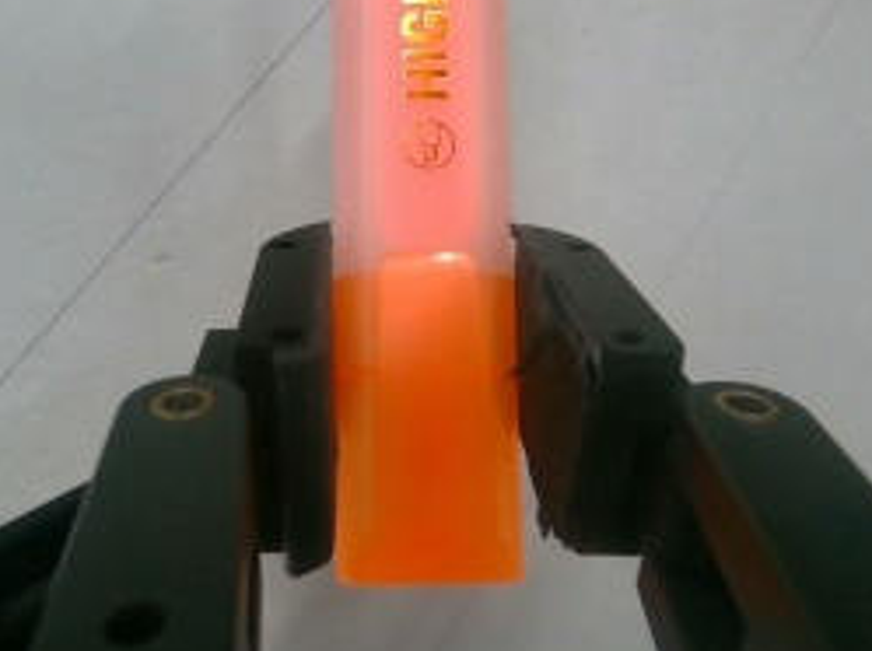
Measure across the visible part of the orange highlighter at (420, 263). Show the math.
True size ≈ 2.1 cm
Endpoints: (332, 265), (507, 262)
Size in the image = √((507 − 332)² + (265 − 262)²) = 175 px
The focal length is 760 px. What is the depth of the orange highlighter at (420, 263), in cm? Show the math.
Distance from the camera = focal length × true size / size in the image = 760 × 2.1 / 175 = 9.1 cm
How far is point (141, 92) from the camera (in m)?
0.153
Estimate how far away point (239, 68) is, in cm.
15.6
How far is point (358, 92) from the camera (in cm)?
9.1
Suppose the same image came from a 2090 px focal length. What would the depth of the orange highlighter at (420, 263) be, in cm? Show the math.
Distance from the camera = focal length × true size / size in the image = 2090 × 2.1 / 175 = 25.1 cm
